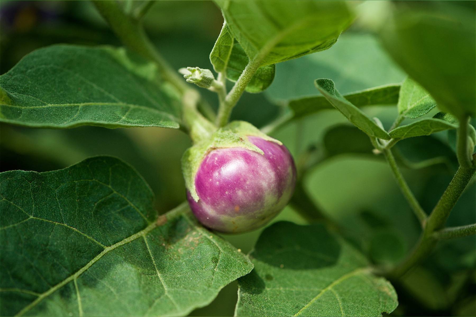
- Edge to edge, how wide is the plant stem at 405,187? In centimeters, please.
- 0.3cm
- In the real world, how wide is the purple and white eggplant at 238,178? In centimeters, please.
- 4.5cm
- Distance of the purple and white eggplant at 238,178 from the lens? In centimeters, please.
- 26.3cm
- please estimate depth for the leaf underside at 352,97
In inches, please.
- 11.5in
